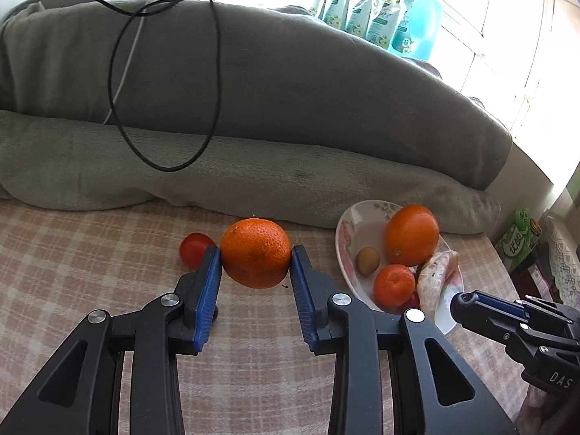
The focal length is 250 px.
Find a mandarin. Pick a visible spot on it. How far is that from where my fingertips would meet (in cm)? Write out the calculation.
Where the fingertips would meet: at (255, 253), depth ≈ 13.1 cm
Mandarin: at (256, 252), depth ≈ 10.7 cm
Forward = object depth - fingertip depth = 10.7 - 13.1 = -2.4 cm
Right of the fingertips ≈ 0.0 cm
Down from the fingertips ≈ -0.6 cm
Distance = √(forward² + right² + down²) = √((-2.4)² + 0.0² + (-0.6)²) = 2.5 cm
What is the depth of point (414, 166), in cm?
28.4
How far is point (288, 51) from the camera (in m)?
0.200
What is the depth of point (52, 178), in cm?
19.4
